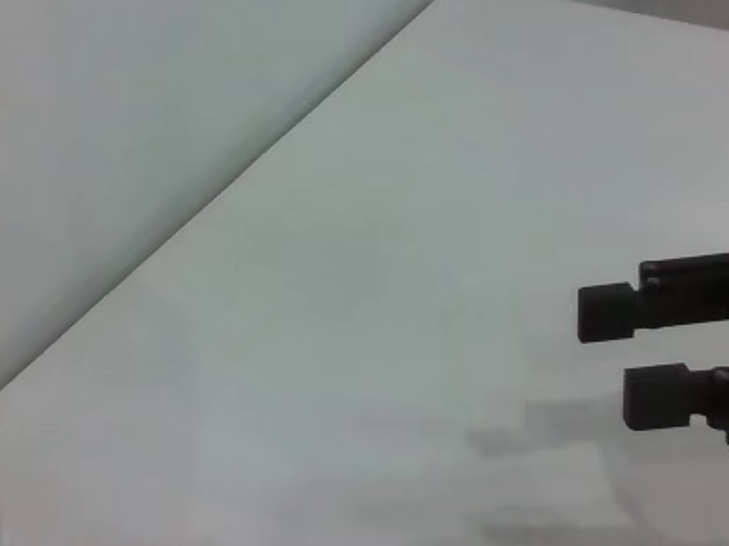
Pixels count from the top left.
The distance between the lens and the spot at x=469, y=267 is 57.8 cm.
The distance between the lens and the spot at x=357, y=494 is 46.0 cm.
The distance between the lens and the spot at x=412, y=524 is 45.0 cm.
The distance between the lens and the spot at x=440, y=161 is 65.1 cm.
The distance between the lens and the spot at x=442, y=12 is 79.9 cm.
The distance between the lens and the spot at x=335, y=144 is 66.3 cm.
